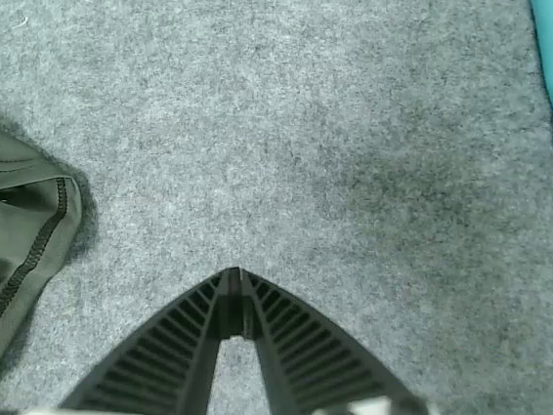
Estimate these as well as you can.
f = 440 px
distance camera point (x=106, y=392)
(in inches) Looks like 3.2 in.
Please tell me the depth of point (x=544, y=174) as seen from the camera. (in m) Roughly 0.234 m from the viewpoint.
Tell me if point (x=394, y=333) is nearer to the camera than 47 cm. yes
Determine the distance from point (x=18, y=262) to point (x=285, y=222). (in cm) 14.0 cm or so.
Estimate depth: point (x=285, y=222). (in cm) 24.3 cm or so.
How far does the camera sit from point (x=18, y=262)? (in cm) It's about 22.4 cm away.
